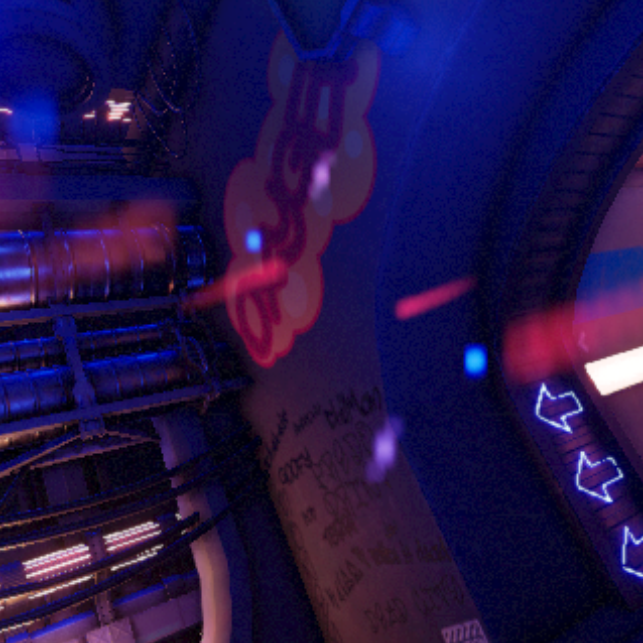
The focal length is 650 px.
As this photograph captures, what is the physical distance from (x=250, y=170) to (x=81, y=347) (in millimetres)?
5081

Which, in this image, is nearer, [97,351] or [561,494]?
[561,494]

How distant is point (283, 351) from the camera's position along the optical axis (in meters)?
12.7

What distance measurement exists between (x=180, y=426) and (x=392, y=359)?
5.26 meters

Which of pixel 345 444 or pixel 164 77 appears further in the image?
pixel 164 77

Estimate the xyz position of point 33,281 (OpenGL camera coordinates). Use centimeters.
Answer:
(-546, 79, -1252)

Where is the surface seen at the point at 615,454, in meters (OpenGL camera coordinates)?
(5.68, -2.54, -12.30)

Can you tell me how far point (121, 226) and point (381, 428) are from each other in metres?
7.09

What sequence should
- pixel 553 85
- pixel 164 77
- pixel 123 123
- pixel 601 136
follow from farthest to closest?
pixel 123 123
pixel 164 77
pixel 601 136
pixel 553 85

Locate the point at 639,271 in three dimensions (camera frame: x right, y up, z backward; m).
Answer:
(7.65, 1.22, -15.08)

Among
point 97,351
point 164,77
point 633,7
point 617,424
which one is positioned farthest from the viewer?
point 164,77

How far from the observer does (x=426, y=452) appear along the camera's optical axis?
1036 centimetres

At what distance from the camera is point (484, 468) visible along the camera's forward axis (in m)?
10.7

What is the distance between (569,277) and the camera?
12602 mm

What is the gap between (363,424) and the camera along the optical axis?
10.9 m

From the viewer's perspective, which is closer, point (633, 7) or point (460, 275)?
point (633, 7)

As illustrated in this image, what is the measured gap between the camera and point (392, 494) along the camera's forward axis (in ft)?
34.7

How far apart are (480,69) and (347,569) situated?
8750mm

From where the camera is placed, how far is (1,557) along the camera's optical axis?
13890 mm

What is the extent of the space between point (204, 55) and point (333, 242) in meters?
6.00

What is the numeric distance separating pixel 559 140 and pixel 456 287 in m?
2.99

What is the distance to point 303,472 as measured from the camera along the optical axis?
1268cm

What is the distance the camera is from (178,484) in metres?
13.4
